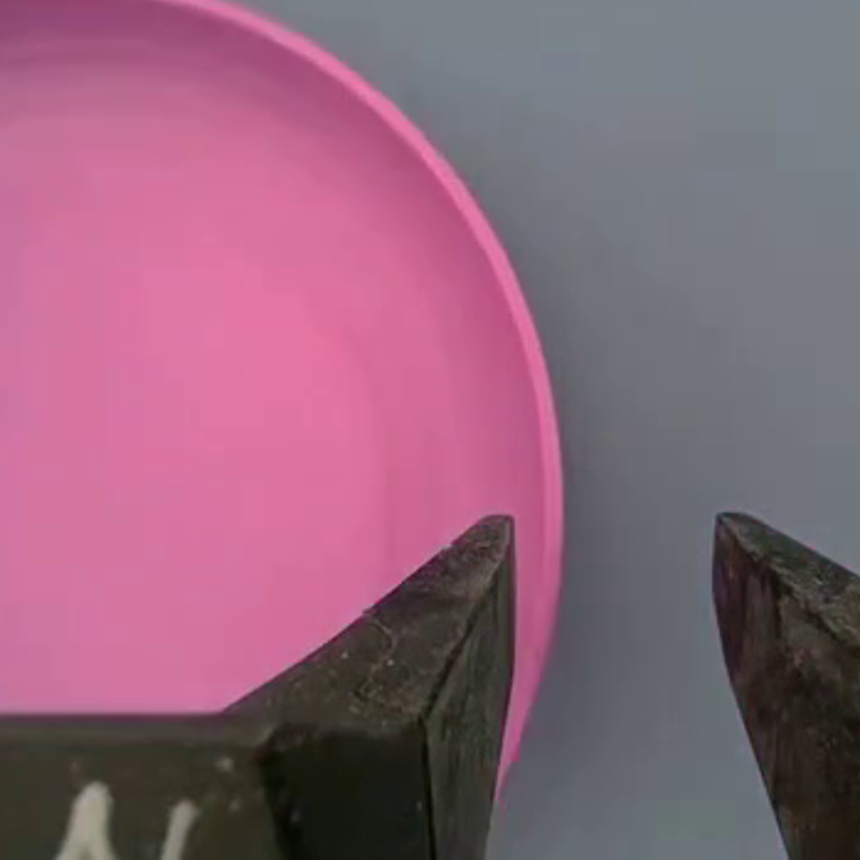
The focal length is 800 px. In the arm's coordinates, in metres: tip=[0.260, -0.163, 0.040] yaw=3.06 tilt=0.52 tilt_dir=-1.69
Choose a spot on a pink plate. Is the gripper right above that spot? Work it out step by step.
Pink plate: at (154, 390)
Going straight down, the gripper lands at: (592, 564)
Error right in the image ≈ -0.090 m
Error up in the image ≈ 0.036 m
Image right, in the arm's axes = (cos(yaw), sin(yaw)) = (cos(3.06), sin(3.06)) = (-0.997, 0.082)
Image up, in the arm's axes = (-sin(yaw), cos(yaw)) = (-0.082, -0.997)
Move = error right × image right + error up × image up = -0.090 × (-0.997, 0.082) + 0.036 × (-0.082, -0.997) = (0.087, -0.043) m
Target = tip + move = (0.260, -0.163) + (0.087, -0.043) = (0.347, -0.206) m
Length of the move = √(0.087² + (-0.043)²) = 0.097 m
Lined up (within 0.02 m)? 0.097 ≥ 0.02, so no
